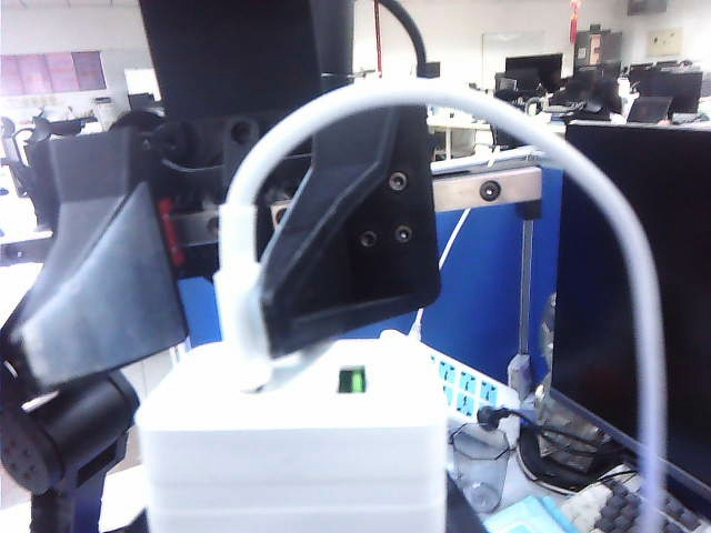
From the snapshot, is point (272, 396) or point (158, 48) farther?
point (158, 48)

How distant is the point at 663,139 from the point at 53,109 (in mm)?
5280

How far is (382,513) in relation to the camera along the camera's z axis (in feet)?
0.281

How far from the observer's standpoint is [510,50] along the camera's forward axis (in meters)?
5.128

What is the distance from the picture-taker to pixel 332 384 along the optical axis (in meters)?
0.095

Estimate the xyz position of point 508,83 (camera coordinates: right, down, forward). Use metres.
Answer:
(1.388, -1.717, 4.814)

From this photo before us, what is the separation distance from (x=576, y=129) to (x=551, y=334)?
0.316 meters

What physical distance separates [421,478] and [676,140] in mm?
478

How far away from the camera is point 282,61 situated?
144mm

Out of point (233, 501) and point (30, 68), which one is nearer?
point (233, 501)

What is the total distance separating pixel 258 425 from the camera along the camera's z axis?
0.085 metres

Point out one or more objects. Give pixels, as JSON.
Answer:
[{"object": "Type-C charging cable", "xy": [522, 127]}]

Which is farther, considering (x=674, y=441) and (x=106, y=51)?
(x=106, y=51)

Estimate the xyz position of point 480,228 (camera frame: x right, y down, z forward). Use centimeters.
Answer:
(19.9, -6.1, 84.8)

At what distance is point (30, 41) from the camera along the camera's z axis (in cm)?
442.8

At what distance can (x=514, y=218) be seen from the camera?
0.873m

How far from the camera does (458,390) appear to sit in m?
0.820

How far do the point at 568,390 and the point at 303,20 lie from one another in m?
0.634
